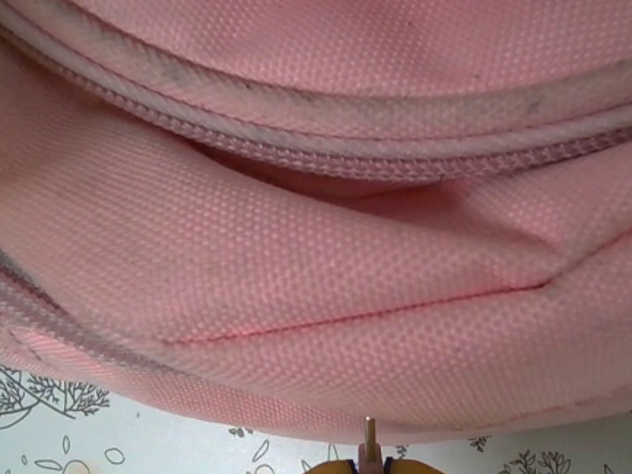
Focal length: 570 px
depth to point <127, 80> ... 89 millimeters
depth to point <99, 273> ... 87 millimeters
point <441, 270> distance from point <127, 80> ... 54 millimeters
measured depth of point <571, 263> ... 78 millimeters
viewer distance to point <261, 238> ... 83 millimeters
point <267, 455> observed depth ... 148 millimeters
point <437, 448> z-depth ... 135 millimeters
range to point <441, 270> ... 80 millimeters
